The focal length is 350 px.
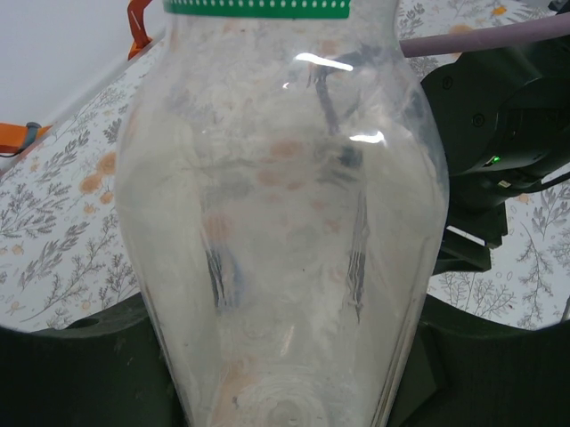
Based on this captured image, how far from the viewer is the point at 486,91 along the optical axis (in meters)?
0.16

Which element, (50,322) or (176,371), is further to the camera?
(50,322)

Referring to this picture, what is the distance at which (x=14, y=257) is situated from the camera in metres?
0.44

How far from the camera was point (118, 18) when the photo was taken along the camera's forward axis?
58.6 centimetres

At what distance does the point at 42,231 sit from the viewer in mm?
457

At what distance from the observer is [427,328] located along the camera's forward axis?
0.227ft

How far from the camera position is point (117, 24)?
588 millimetres

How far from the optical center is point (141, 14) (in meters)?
0.61

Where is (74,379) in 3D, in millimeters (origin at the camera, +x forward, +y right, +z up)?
(55, -33, -26)

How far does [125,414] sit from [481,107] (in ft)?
0.60

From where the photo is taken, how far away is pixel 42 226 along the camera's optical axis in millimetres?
461

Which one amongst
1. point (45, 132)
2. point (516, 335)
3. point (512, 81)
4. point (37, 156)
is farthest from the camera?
point (45, 132)

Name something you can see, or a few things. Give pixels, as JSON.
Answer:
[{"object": "green ring", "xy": [258, 8]}, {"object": "bottle", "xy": [285, 222]}]

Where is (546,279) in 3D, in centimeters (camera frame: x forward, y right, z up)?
(37.9, 29.0, -7.2)

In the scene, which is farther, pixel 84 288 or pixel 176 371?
pixel 84 288

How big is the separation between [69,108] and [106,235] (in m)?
0.27

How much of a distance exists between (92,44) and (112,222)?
32.7 centimetres
